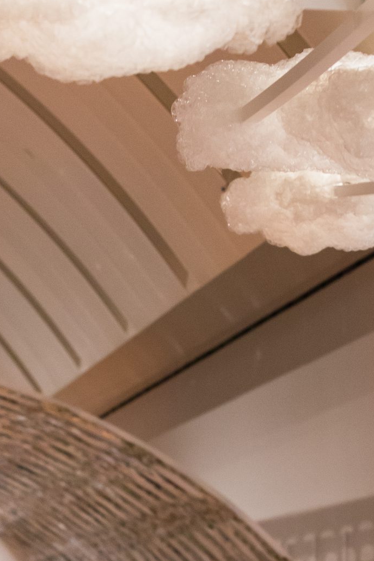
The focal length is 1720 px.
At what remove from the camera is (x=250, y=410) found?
43.8ft

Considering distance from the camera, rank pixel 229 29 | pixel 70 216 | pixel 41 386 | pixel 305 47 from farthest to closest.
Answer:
pixel 41 386
pixel 70 216
pixel 305 47
pixel 229 29

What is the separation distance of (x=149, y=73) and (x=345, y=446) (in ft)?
8.73

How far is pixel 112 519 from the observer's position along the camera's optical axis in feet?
46.3

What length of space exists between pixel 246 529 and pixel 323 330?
1.51m

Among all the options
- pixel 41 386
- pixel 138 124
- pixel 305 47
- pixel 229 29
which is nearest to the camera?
pixel 229 29

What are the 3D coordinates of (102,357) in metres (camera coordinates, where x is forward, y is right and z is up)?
(15.25, -0.75, -0.68)

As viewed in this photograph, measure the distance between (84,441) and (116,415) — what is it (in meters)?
6.29

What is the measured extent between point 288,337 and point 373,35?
4793mm

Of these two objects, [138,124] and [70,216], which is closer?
[138,124]

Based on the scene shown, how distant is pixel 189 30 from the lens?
3610mm

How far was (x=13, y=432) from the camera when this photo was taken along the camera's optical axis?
1331 centimetres

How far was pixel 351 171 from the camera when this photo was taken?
4.06 meters

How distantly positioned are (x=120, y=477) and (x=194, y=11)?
9.54 m

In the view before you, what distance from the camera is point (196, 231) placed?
37.5 feet

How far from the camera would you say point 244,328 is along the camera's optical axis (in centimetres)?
1341

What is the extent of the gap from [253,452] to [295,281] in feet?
7.10

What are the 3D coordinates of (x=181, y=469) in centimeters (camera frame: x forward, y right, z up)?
(1132, -3, -124)

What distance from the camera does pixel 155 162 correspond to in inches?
439

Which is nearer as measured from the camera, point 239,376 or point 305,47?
point 305,47

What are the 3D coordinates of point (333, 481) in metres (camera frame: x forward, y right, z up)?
(11.20, 0.96, -1.31)

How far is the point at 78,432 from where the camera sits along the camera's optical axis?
40.6 ft

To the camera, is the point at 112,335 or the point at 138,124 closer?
the point at 138,124
